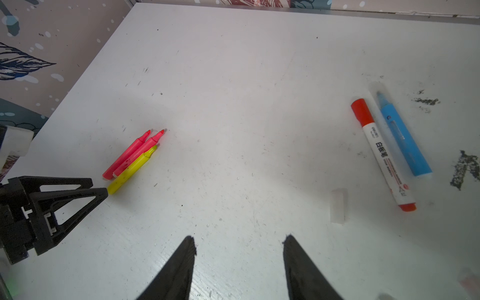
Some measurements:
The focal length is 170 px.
The side of the gripper that the blue plastic marker pen located at 404,137 is on is the right.
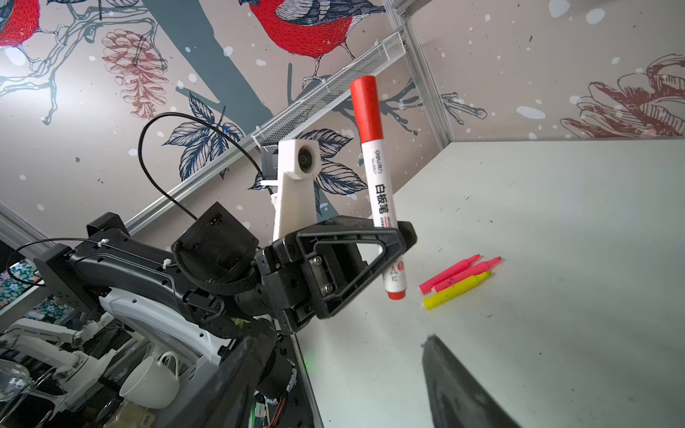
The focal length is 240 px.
The side of the gripper that the pink pens located at 450,270 is on is the right.
